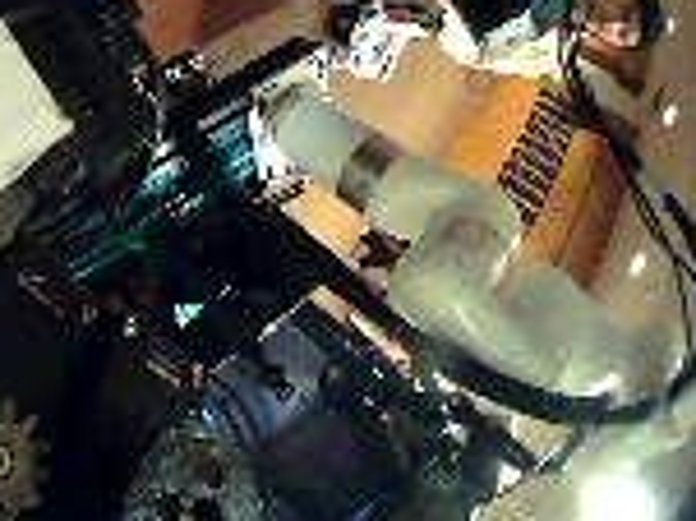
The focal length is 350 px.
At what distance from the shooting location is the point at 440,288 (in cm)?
32.7

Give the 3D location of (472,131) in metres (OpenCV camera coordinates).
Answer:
(1.938, -1.712, 5.170)

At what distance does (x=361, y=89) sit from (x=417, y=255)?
1.992 m

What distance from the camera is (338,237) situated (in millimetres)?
3700

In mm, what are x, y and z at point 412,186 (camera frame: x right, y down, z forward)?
(67, -71, 372)

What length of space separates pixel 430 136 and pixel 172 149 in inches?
162.47

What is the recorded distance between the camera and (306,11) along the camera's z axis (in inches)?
47.98

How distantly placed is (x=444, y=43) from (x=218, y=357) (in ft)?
3.645

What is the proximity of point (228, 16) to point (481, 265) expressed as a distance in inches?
11.67

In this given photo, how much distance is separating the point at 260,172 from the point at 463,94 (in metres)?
4.565

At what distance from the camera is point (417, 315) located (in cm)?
34.3

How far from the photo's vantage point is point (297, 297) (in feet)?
1.528

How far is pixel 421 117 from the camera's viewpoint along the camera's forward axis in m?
3.409

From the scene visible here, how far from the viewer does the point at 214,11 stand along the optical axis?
19.3cm

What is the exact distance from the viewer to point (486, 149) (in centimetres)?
514.0

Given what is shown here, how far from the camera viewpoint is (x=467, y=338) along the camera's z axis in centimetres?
32.0

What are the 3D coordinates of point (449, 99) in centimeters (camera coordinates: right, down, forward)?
(125.5, -168.8, 386.3)

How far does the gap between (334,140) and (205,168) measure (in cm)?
15.9

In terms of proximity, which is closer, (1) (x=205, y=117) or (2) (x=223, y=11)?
(2) (x=223, y=11)
